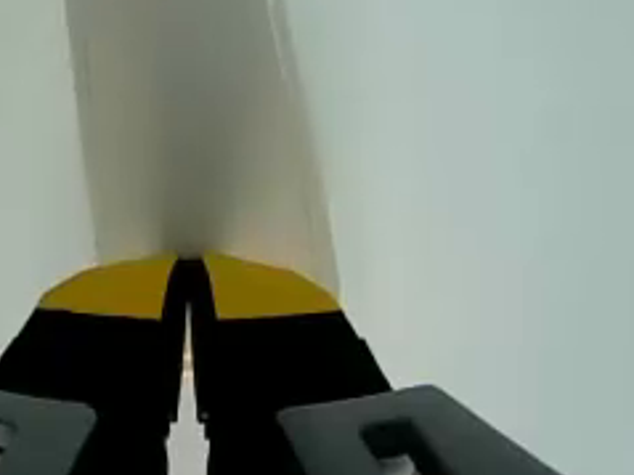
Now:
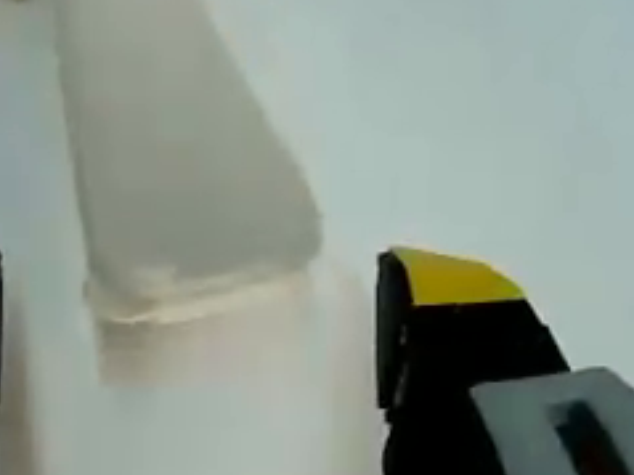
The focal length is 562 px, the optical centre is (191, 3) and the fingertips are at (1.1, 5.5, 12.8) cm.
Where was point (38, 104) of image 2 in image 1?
[48, 31]
